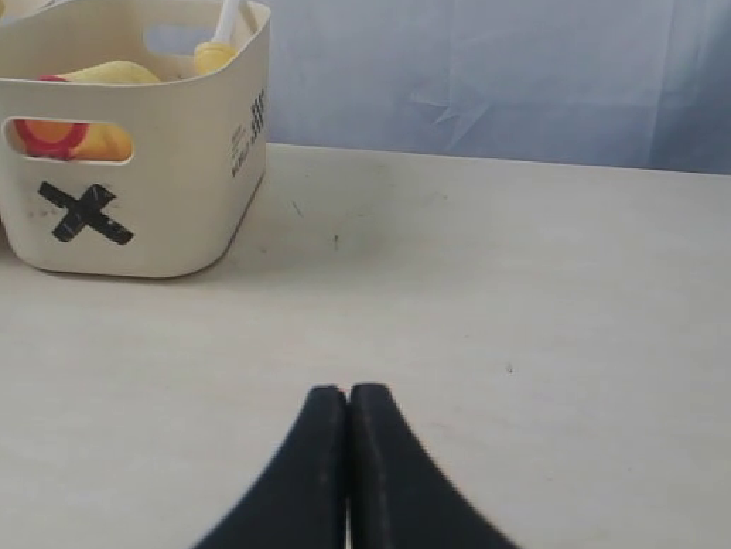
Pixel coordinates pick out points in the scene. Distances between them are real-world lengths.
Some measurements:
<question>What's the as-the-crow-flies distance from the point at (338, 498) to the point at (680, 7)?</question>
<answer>About 0.741 metres</answer>
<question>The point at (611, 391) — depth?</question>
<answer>About 0.404 metres</answer>
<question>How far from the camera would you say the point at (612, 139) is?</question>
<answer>About 0.775 metres</answer>
